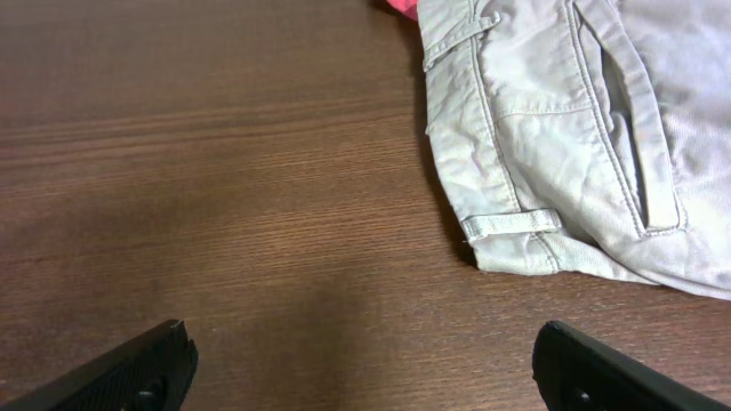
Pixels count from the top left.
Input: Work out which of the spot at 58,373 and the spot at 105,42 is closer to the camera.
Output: The spot at 58,373.
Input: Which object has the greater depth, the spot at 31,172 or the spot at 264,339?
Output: The spot at 31,172.
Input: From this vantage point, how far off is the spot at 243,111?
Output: 26.1 cm.
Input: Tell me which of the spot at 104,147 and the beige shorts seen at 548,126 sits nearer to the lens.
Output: The beige shorts seen at 548,126.
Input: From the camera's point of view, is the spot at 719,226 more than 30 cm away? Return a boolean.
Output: False
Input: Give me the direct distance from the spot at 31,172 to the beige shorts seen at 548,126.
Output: 31.8 cm.
